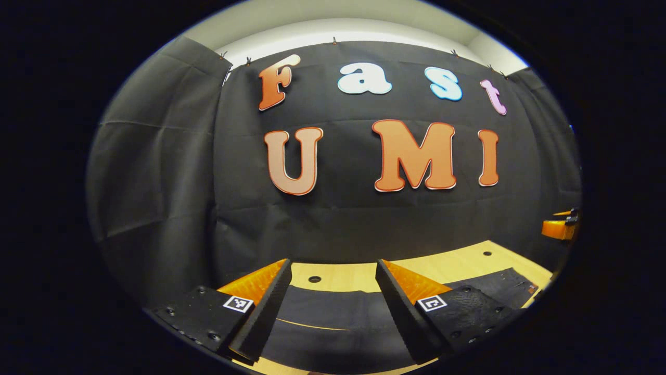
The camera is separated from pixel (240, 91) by 73.1 centimetres.
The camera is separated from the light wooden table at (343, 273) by 73.1 centimetres.
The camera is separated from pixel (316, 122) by 70.2 centimetres.
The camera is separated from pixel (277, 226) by 85.4 centimetres.
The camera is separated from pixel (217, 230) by 75.9 centimetres.
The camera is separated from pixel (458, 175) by 61.3 centimetres.
